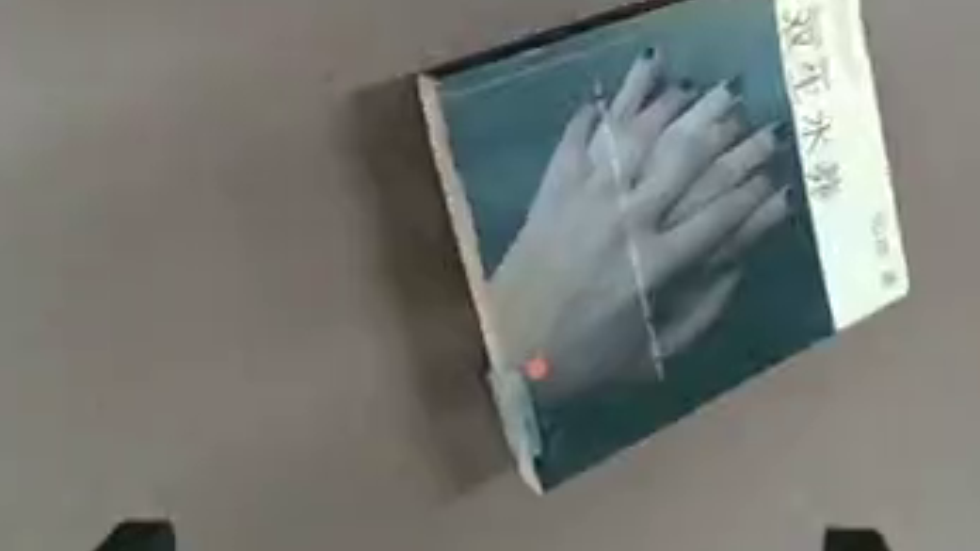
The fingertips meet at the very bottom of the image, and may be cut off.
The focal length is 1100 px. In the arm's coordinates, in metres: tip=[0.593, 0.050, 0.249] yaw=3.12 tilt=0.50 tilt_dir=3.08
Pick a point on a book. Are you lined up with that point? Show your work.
Book: at (667, 173)
Going straight down, the gripper lands at: (201, 244)
Gap right in the image ≈ 0.176 m
Gap up in the image ≈ 0.016 m
Image right, in the arm's axes = (cos(yaw), sin(yaw)) = (cos(3.12), sin(3.12)) = (-1.000, 0.022)
Image up, in the arm's axes = (-sin(yaw), cos(yaw)) = (-0.022, -1.000)
Move = gap right × image right + gap up × image up = 0.176 × (-1.000, 0.022) + 0.016 × (-0.022, -1.000) = (-0.176, -0.012) m
New position = tip + move = (0.593, 0.050) + (-0.176, -0.012) = (0.417, 0.038) m
Distance to move = √((-0.176)² + (-0.012)²) = 0.176 m
Lined up (within 0.02 m)? 0.176 ≥ 0.02, so no
